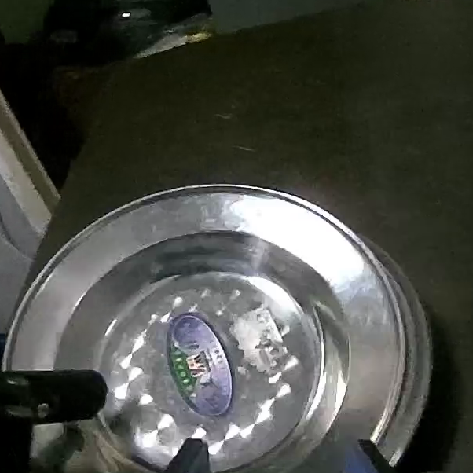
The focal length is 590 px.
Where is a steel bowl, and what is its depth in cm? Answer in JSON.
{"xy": [232, 314], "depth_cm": 21.5}
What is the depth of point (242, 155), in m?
0.37
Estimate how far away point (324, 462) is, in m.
0.17
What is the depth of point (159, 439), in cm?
19.5
